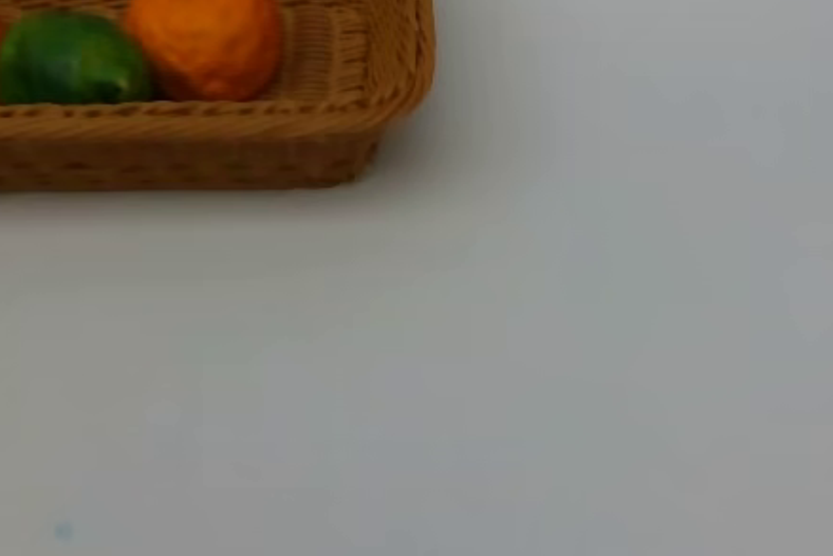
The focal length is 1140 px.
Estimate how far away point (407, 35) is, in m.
0.540
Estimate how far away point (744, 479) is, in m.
0.436
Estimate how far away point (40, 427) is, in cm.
46.2
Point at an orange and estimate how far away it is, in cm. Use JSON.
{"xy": [205, 25], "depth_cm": 54.7}
